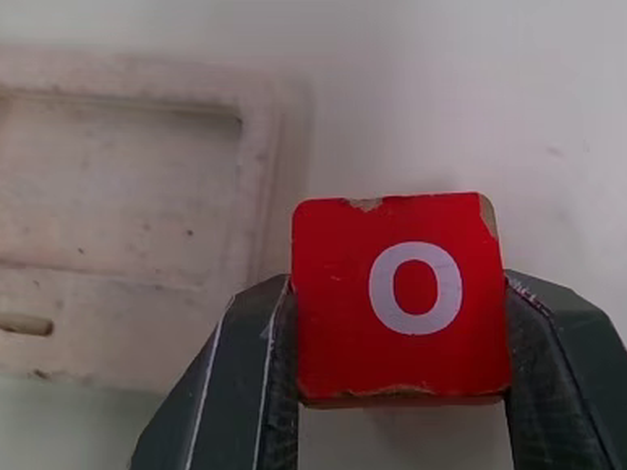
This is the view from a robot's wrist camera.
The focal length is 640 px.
Input: How far do you reckon the spot at pixel 272,367 is from the spot at pixel 532,414, in centimeters? Leave out the unit.
Output: 3.4
Input: How far away from the viewer does the spot at pixel 75,17 sit, in centimeters? Leave out the unit.
Output: 12.5
Input: Depth reading at the spot at pixel 34,425, in centimeters? Leave out the unit.
Output: 11.0
Input: The spot at pixel 525,62: less than 30 cm from camera? Return a boolean.
Output: true
Input: How far into the scene is the spot at pixel 272,367, counting from the camera, in centimeters? Leave out the unit.
Output: 7.1
